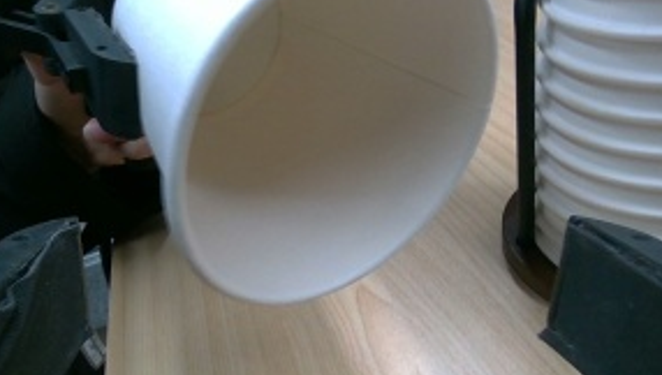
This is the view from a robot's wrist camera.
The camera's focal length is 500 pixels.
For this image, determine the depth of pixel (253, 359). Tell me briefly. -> Estimated at 218 mm.
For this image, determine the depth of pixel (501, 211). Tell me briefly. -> Estimated at 270 mm.
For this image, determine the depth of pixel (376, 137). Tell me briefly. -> Estimated at 154 mm.
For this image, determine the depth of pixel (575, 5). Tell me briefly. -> Estimated at 162 mm.
